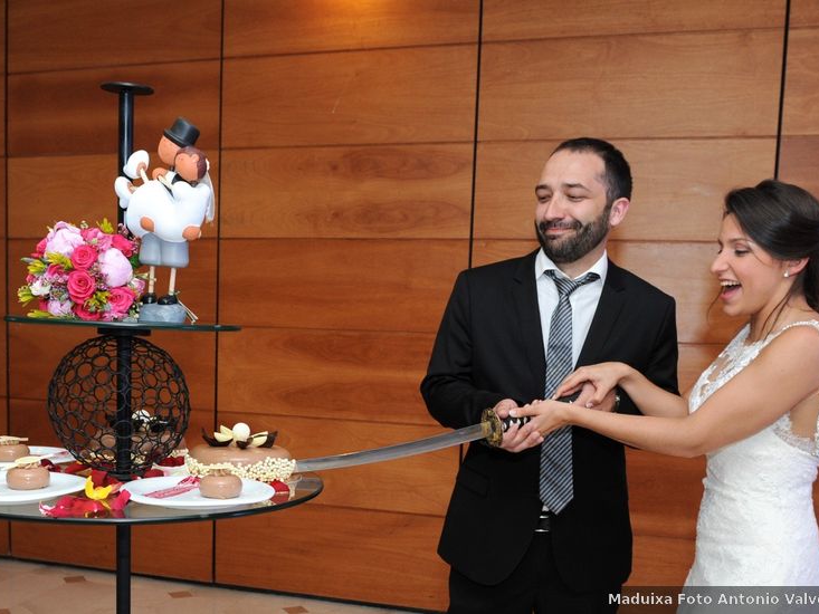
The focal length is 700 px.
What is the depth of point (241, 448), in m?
1.71
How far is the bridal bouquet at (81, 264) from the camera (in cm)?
155.1
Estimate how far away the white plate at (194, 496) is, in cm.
150.2
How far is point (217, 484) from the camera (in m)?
1.48
